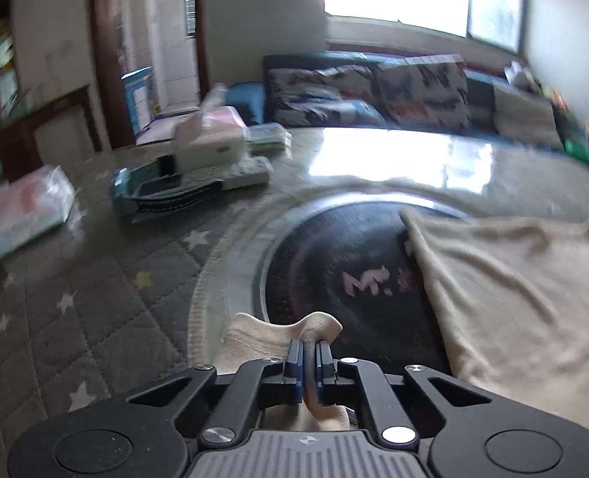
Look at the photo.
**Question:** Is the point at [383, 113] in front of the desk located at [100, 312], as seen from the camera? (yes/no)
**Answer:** No

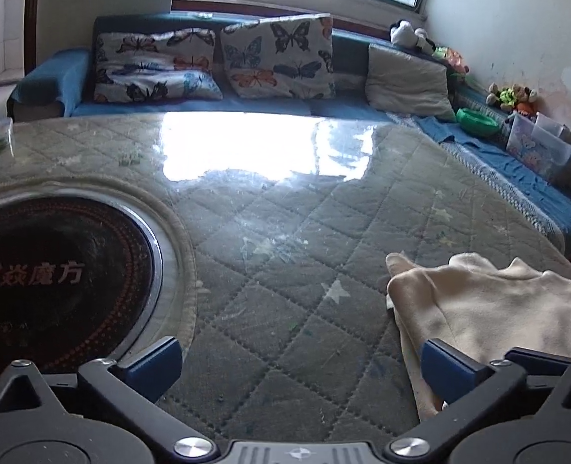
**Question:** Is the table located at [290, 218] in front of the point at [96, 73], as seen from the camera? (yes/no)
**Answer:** Yes

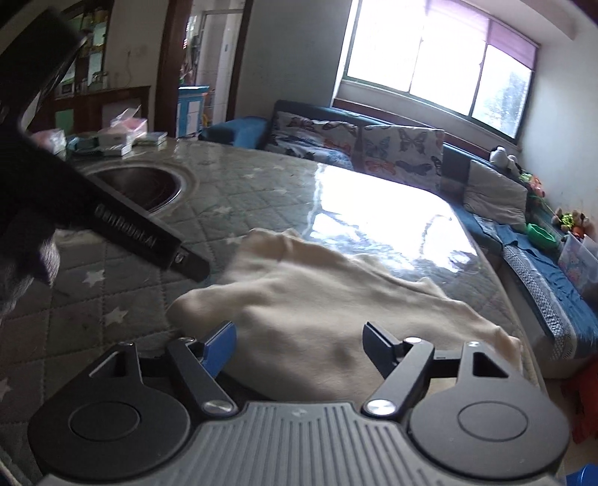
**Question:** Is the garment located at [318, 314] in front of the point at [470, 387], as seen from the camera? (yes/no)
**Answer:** No

